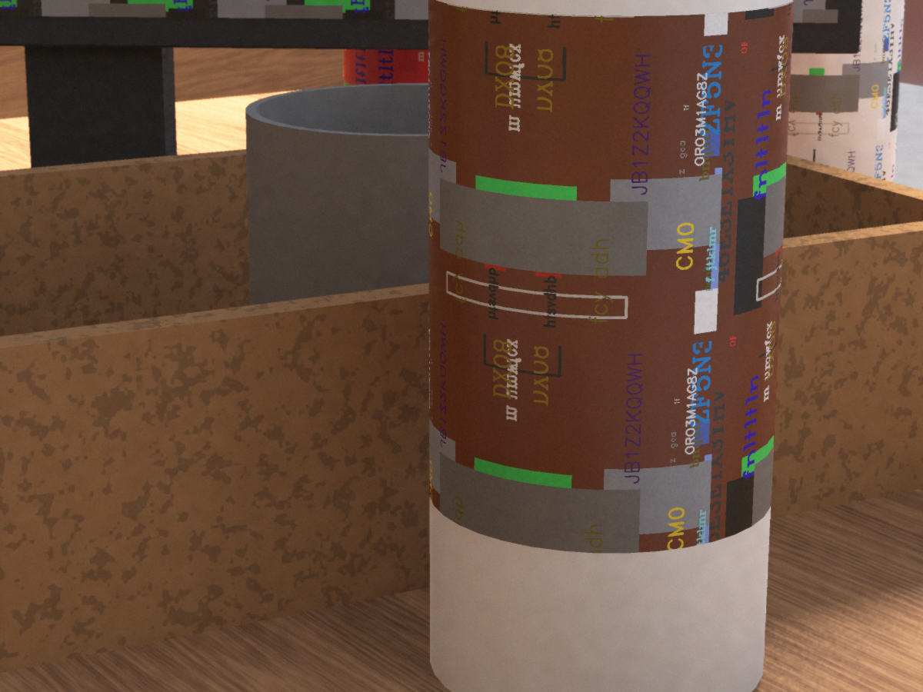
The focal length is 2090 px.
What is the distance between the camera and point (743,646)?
45.3 cm

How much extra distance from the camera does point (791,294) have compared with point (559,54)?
14.6 cm

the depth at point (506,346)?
42.6 cm

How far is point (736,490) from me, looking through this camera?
43.9 cm

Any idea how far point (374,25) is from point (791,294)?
30.9 cm

